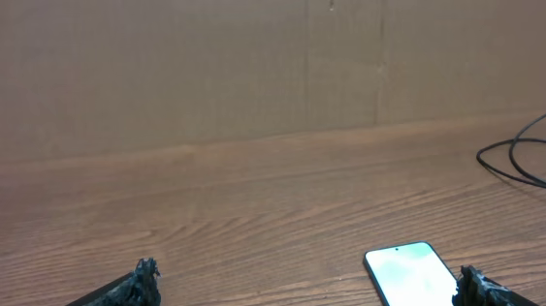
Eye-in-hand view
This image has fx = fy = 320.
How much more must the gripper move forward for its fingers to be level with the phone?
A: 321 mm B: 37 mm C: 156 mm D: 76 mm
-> C
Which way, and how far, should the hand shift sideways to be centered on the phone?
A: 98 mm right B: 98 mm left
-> A
